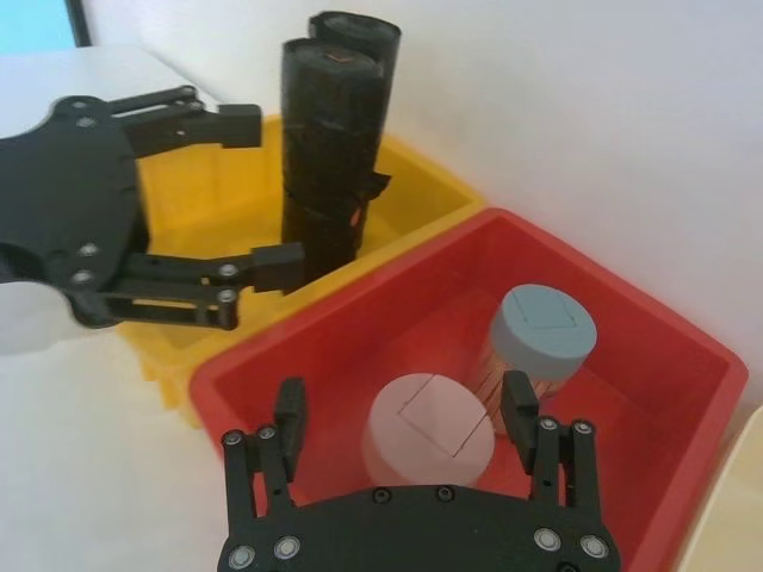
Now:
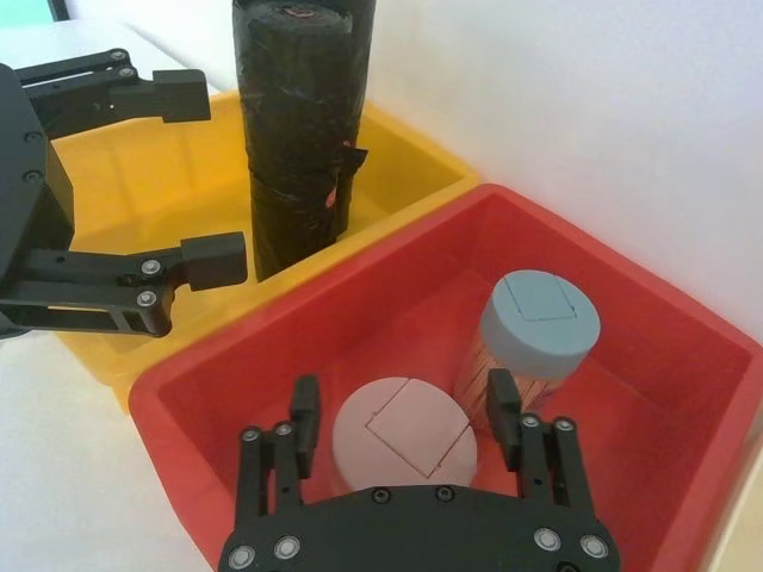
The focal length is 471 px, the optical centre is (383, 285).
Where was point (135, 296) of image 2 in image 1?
[216, 293]
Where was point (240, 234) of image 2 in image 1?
[300, 244]
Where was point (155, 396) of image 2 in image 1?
[212, 386]
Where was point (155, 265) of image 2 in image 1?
[231, 268]
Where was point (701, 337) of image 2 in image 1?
[684, 348]
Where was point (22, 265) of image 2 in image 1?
[124, 265]
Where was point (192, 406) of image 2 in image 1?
[237, 399]
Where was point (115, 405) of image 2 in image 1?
[158, 398]
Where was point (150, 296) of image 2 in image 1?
[230, 293]
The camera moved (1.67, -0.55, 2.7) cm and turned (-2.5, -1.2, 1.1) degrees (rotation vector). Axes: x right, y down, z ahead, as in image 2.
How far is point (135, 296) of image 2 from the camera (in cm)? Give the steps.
Match in image 1: (216, 293)
Lens distortion: small
With the camera's turn undone = (216, 293) rotated by (2.5, 1.2, -1.1) degrees = (227, 276)
Parallax in x = 227 − 135 = 92 px
Pixels from centre = 227 − 383 = -156 px
Depth = (focal length × move right − pixels from centre × move ahead) / parallax = (471 × 1.67 − (-156) × 2.7) / 92 = (786.57 − (-421.2)) / 92 = 1207.77 / 92 = 13.1 cm
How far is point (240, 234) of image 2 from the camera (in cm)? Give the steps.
Match in image 1: (300, 244)
Lens distortion: small
With the camera's turn undone = (300, 244) rotated by (2.5, 1.2, -1.1) degrees = (309, 225)
Parallax in x = 309 − 240 = 69 px
Pixels from centre = 309 − 383 = -74 px
Depth = (focal length × move right − pixels from centre × move ahead) / parallax = (471 × 1.67 − (-74) × 2.7) / 69 = (786.57 − (-199.8)) / 69 = 986.37 / 69 = 14.3 cm
